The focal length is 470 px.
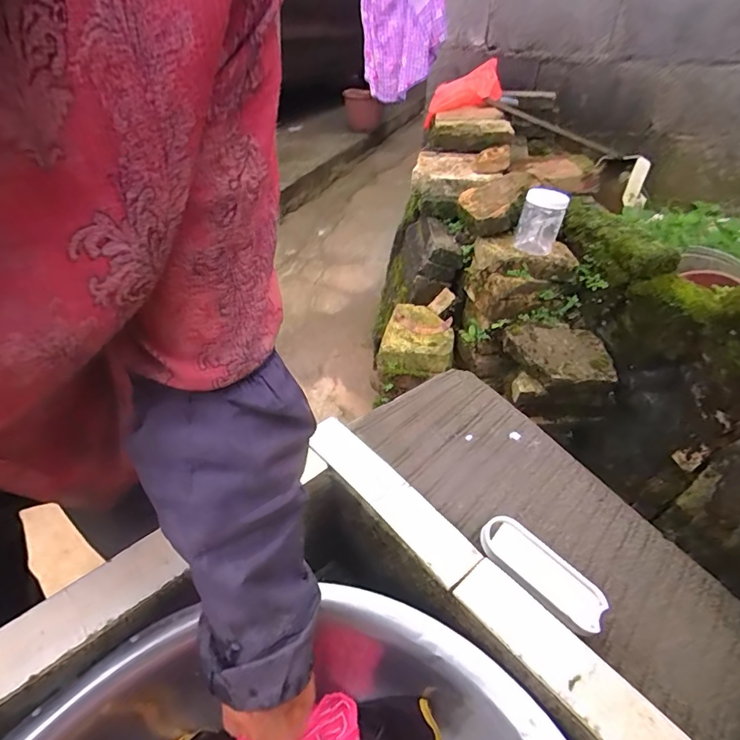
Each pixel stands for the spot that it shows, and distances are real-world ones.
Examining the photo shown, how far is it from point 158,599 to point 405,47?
1.446m

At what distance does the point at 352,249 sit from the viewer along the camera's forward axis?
2.330 meters

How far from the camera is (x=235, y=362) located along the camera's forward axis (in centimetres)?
26.7

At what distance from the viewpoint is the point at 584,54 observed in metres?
1.662

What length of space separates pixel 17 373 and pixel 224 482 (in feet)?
0.407

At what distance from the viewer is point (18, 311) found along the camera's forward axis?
18.6 centimetres

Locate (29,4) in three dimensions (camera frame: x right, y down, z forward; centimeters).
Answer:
(-10.1, -10.8, 13.9)

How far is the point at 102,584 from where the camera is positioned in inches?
15.93

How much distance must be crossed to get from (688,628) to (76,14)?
735 millimetres

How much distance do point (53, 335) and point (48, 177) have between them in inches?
2.53

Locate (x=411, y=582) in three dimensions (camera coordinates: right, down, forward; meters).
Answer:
(0.042, 0.216, 0.479)

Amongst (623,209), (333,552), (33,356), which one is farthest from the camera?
(623,209)

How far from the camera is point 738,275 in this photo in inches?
45.08

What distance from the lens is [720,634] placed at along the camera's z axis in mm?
548

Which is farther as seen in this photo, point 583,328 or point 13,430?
point 583,328

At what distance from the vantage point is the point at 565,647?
405mm

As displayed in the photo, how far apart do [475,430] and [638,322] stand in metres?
0.597

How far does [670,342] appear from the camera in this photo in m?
0.988

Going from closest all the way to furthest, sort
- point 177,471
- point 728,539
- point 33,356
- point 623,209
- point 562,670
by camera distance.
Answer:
point 33,356 < point 177,471 < point 562,670 < point 728,539 < point 623,209

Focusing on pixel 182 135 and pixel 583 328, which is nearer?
pixel 182 135

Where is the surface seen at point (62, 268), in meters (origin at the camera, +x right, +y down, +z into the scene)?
(-0.121, -0.040, 0.186)

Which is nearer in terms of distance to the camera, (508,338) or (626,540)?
(626,540)

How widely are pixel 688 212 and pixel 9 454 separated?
7.131ft
